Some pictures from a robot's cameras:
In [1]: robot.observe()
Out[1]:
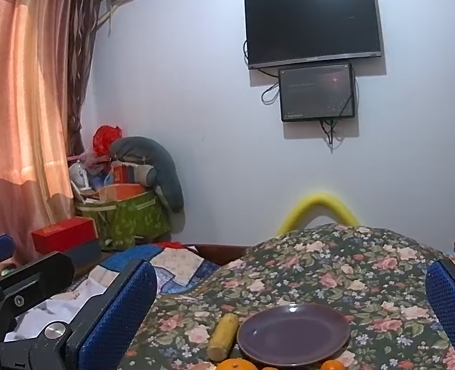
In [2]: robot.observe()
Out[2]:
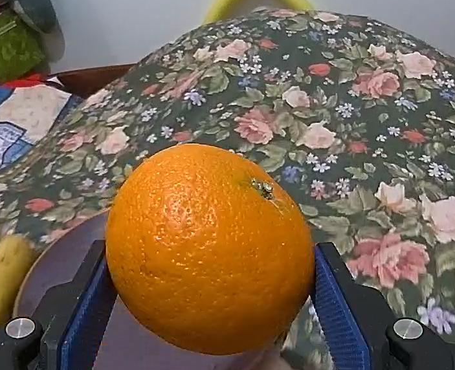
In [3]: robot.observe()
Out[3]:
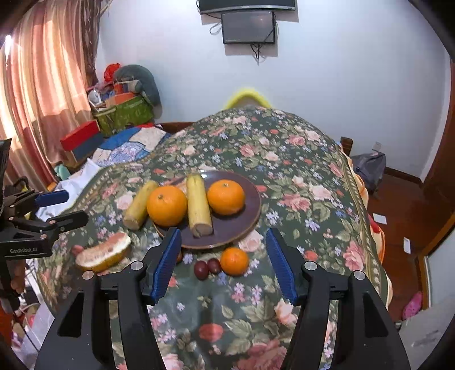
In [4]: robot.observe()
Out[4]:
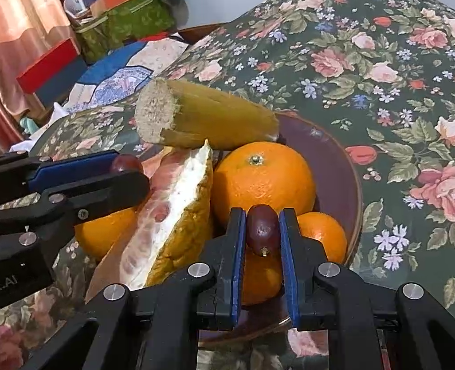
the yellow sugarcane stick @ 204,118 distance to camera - 14.3 centimetres.
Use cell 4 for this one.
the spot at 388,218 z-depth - 14.8 centimetres.
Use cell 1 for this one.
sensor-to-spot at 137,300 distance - 10.5 centimetres.
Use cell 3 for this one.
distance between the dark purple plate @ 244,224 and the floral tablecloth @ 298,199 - 13.7 centimetres.
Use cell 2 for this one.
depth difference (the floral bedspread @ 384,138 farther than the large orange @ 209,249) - 29.1 centimetres.
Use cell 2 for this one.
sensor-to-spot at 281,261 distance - 9.7 centimetres.
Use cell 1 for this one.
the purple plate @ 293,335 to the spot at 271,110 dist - 142.1 centimetres.
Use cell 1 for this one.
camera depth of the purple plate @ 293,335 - 52.2 centimetres.
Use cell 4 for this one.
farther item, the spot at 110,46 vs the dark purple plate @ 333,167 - The spot at 110,46.
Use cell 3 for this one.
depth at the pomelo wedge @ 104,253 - 22.2 centimetres.
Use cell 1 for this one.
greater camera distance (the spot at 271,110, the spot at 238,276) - The spot at 271,110.
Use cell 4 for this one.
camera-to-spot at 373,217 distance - 15.2 centimetres.
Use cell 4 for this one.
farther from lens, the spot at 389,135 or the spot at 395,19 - The spot at 395,19.
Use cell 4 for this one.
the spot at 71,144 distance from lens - 30.5 centimetres.
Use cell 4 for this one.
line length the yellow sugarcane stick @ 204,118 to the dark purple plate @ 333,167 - 9.1 centimetres.
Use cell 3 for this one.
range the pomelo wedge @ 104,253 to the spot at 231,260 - 20.1 centimetres.
